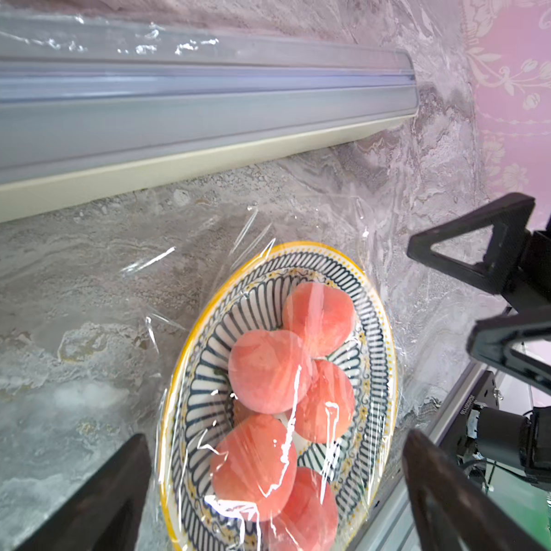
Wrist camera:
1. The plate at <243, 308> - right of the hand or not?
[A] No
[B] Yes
A
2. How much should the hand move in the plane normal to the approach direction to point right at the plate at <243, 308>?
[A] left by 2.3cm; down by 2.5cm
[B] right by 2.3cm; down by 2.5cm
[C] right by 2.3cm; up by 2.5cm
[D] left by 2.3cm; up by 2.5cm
A
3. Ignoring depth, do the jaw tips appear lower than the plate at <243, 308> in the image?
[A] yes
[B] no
A
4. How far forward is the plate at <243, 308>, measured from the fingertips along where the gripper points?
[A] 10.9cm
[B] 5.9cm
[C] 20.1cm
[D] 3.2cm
A
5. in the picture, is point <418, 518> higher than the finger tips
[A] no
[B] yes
A
